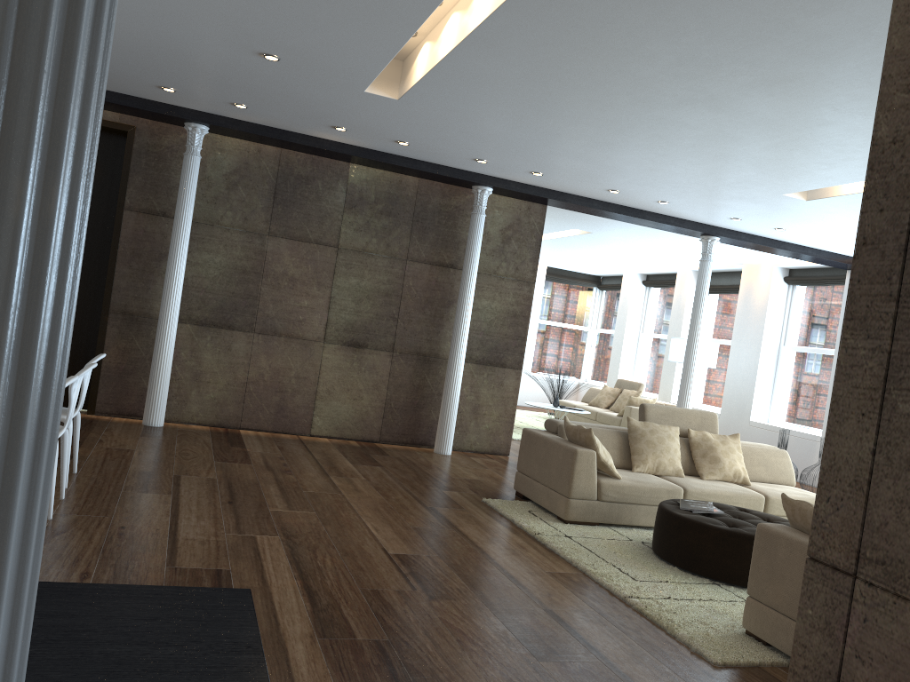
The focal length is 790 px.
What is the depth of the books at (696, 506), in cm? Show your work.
Opposite edges: (679, 505), (714, 508)
Actual span: about 24.3 cm
Span in pixels = sqrt((714 - 679)^2 + (508 - 505)^2) = 35 px
Depth = focal length * actual span / span in pixels = 790 * 24.3 / 35 = 548.5 cm
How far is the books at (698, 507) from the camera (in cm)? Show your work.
Opposite edges: (679, 506), (721, 510)
Actual span: about 29.2 cm
Span in pixels = sqrt((721 - 679)^2 + (510 - 506)^2) = 42 px
Depth = focal length * actual span / span in pixels = 790 * 29.2 / 42 = 549.2 cm
